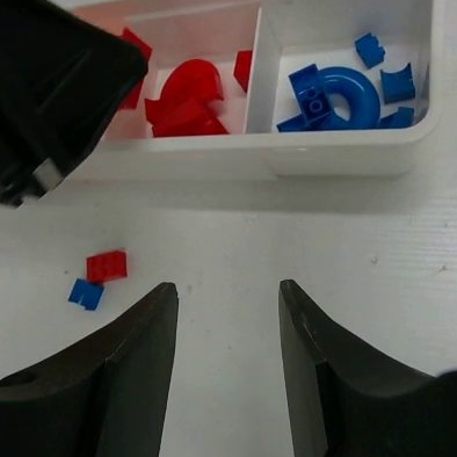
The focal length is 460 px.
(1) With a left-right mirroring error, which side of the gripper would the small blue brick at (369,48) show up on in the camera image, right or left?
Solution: left
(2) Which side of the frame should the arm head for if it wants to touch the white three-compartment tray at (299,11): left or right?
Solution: right
